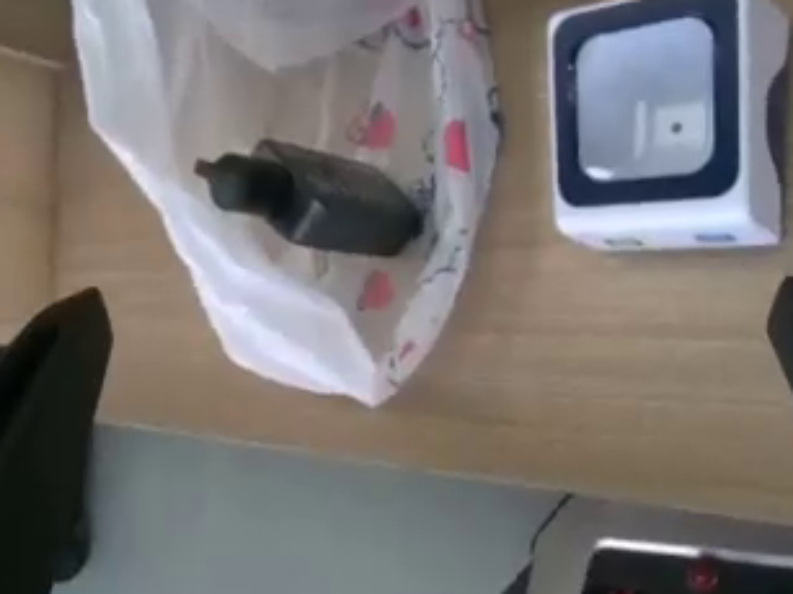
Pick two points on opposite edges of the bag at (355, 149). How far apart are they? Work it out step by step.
True size: about 22.2 cm
Opposite edges: (112, 149), (497, 149)
Size in pixels = 497 - 112 = 385 px
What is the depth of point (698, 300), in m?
0.424
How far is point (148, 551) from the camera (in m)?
1.885
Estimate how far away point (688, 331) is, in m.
0.428
